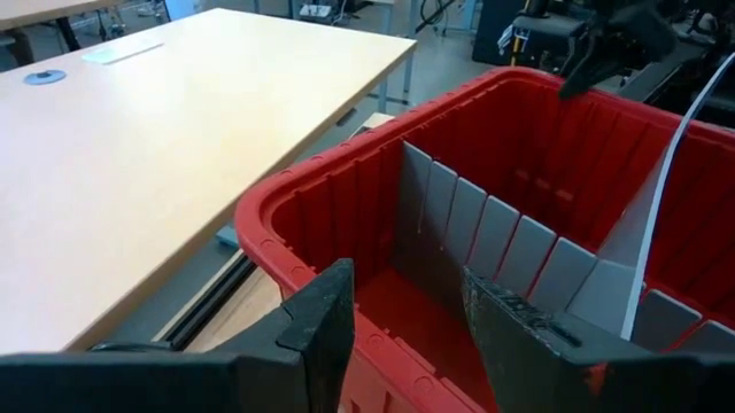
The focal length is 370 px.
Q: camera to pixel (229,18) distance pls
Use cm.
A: 117.9 centimeters
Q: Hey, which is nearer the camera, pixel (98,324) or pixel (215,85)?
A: Pixel (98,324)
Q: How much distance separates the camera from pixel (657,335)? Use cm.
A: 25.1 centimeters
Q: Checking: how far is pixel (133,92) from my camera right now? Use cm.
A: 76.1 centimeters
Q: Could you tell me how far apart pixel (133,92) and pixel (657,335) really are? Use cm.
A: 91.6 centimeters
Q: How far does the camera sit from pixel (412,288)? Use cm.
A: 45.5 centimeters
